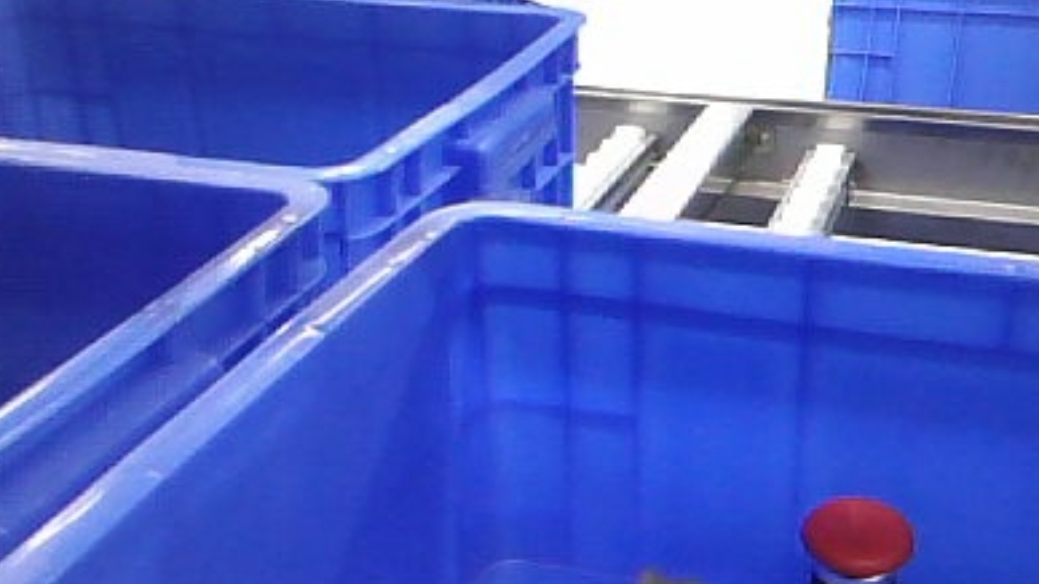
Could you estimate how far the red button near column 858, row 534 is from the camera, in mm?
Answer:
436 mm
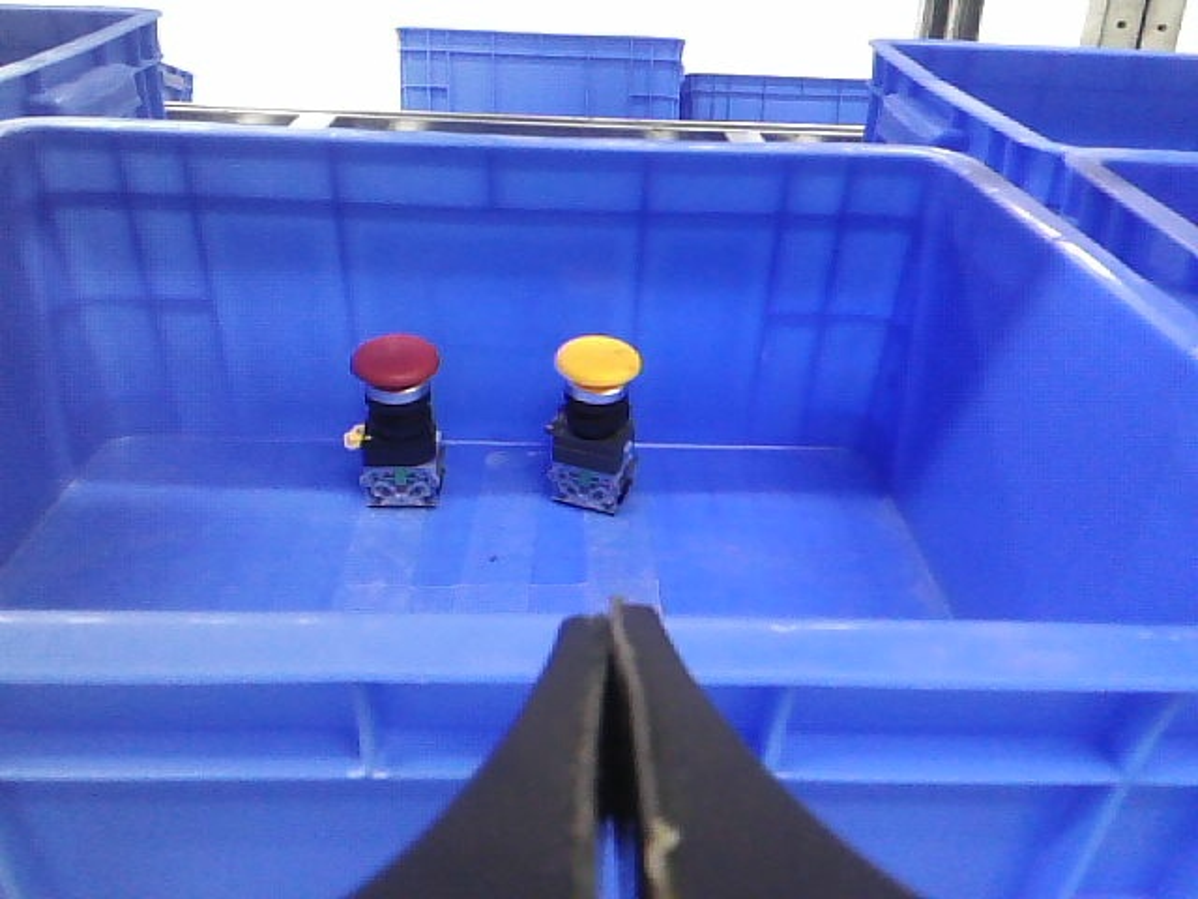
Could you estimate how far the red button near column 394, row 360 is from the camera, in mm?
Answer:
392 mm
